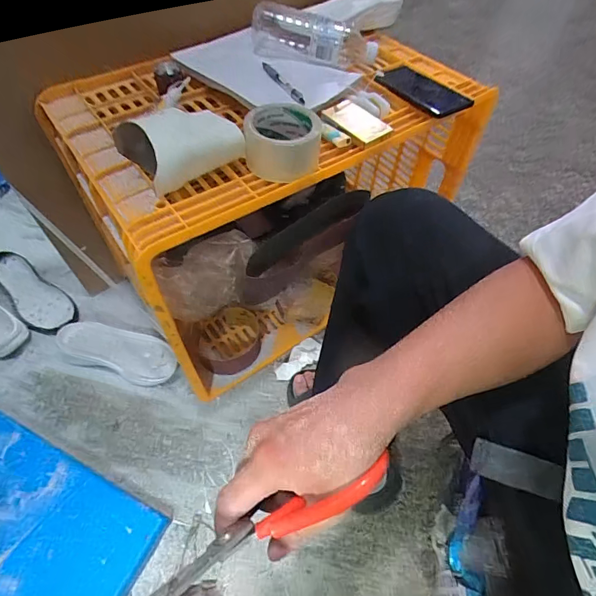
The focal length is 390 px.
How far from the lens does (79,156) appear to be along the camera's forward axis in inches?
20.70

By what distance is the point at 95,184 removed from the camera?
1.620 feet

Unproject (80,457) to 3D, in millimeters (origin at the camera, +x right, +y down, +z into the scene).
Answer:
(-410, 299, 725)

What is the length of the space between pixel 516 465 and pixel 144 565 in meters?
0.59

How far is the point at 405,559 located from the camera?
0.67 meters

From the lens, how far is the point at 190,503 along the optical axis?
2.253ft

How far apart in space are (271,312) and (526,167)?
996 mm

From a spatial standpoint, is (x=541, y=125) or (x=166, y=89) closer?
(x=166, y=89)

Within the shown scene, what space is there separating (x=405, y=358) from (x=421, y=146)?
0.68m

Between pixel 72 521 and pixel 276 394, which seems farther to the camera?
pixel 276 394

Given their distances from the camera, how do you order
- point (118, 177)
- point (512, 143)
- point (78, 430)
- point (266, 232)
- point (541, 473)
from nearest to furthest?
point (541, 473) → point (118, 177) → point (78, 430) → point (266, 232) → point (512, 143)

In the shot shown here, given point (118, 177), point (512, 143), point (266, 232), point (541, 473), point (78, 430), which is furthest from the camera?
point (512, 143)

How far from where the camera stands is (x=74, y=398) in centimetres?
79.3

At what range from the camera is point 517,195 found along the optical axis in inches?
47.08

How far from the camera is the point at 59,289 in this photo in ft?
3.00

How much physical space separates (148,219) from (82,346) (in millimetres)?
508

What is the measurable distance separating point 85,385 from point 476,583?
0.77 meters

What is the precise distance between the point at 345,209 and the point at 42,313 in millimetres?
765

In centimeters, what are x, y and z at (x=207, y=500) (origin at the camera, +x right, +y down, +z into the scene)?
(-16.3, 36.4, 69.2)

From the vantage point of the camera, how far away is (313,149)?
0.48m

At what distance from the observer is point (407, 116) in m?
0.61

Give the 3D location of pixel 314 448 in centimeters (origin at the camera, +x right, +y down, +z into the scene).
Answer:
(1.1, 9.5, 24.4)
